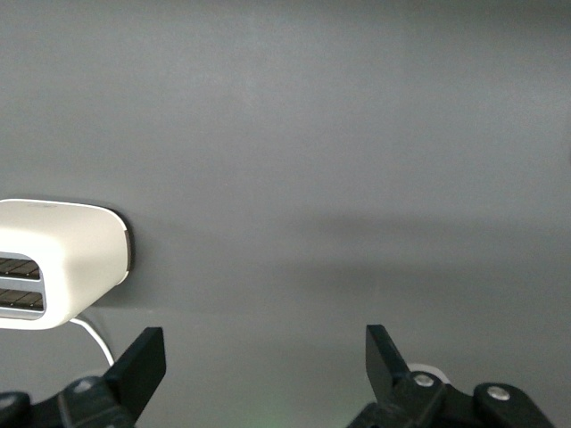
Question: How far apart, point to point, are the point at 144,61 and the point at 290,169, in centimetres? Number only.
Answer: 26.1

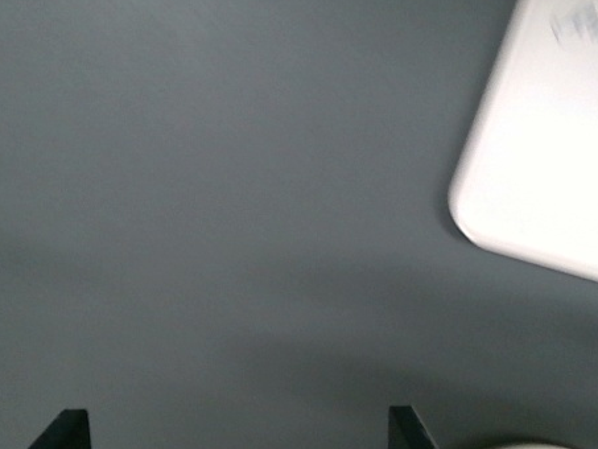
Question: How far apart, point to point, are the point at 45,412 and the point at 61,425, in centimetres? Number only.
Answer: 36.3

